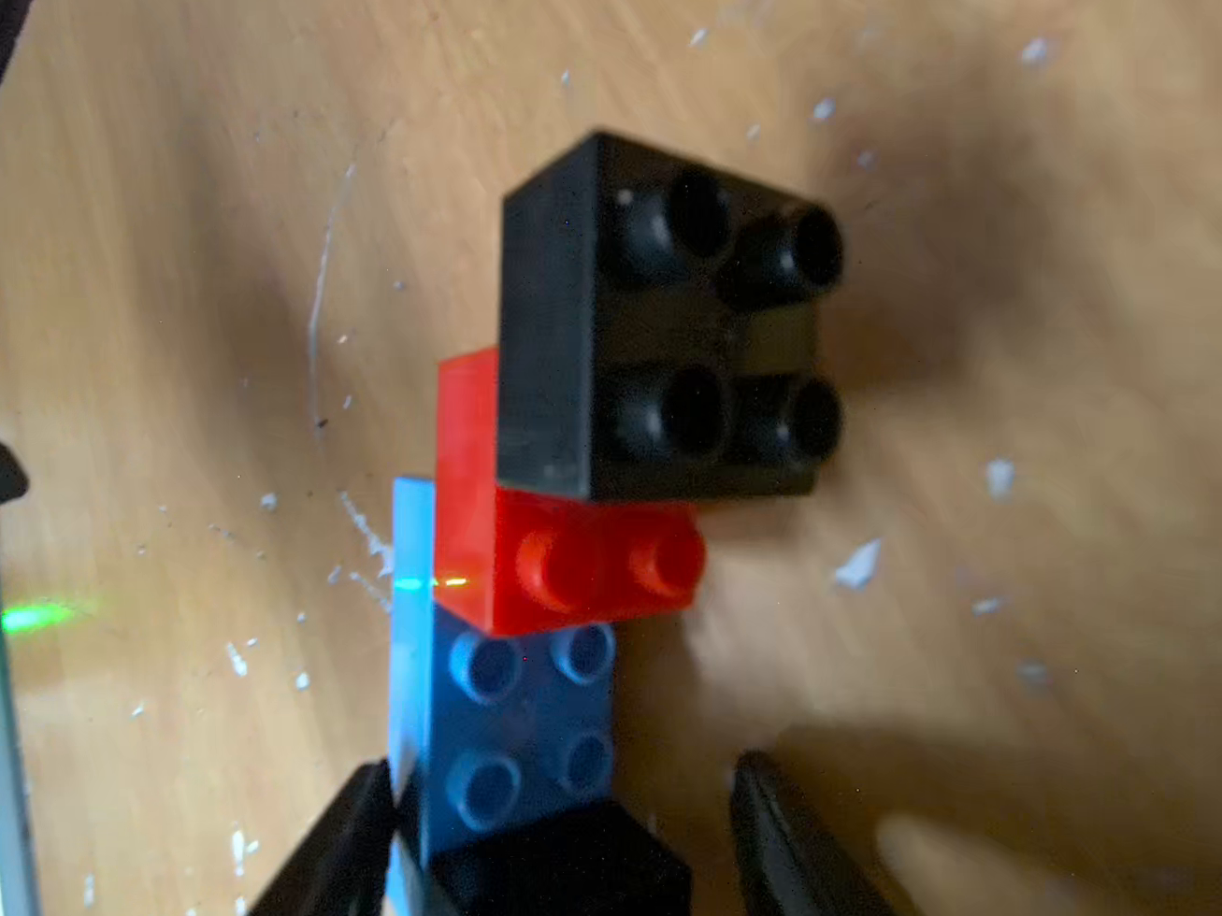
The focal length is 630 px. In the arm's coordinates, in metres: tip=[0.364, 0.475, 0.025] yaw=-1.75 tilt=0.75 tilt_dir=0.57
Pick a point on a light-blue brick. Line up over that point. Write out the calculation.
Light-blue brick: pixel (514, 713)
Where the gripper would land: (548, 792)
Gap right in the image: about 0.001 m
Gap up in the image: about 0.013 m
Image right, in the arm's axes = (cos(yaw), sin(yaw)) = (cos(-1.75), sin(-1.75)) = (-0.178, -0.984)
Image up, in the arm's axes = (-sin(yaw), cos(yaw)) = (0.984, -0.178)
Move = gap right * image right + gap up * image up = 0.001 * (-0.178, -0.984) + 0.013 * (0.984, -0.178) = (0.013, -0.003) m
Goal = tip + move = (0.364, 0.475) + (0.013, -0.003) = (0.377, 0.472) m
Length of the move = sqrt(0.013^2 + (-0.003)^2) = 0.013 m
Already lined up (within 0.02 m)? 0.013 < 0.02, so yes
